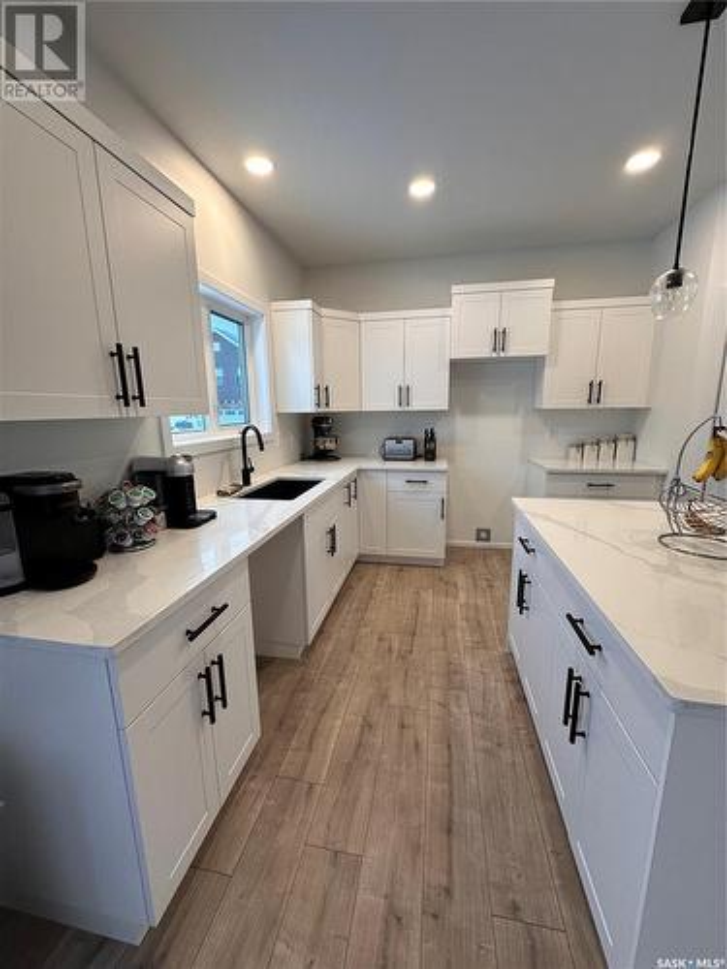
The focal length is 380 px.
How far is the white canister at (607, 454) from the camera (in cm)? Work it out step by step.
Opposite edges: (607, 438), (606, 467)
Actual span ≈ 25.7 cm
Apparent span = √((607 − 606)² + (467 − 438)²) = 29 px
Depth = focal length × actual span / apparent span = 380 × 25.7 / 29 = 336.8 cm
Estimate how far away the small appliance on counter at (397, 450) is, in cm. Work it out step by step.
Opposite edges: (381, 449), (417, 449)
Actual span ≈ 34.4 cm
Apparent span = 417 − 381 = 36 px
Depth = focal length × actual span / apparent span = 380 × 34.4 / 36 = 363.1 cm
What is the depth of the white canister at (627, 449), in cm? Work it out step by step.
Opposite edges: (626, 434), (625, 467)
Actual span ≈ 29.4 cm
Apparent span = √((626 − 625)² + (467 − 434)²) = 33 px
Depth = focal length × actual span / apparent span = 380 × 29.4 / 33 = 338.5 cm
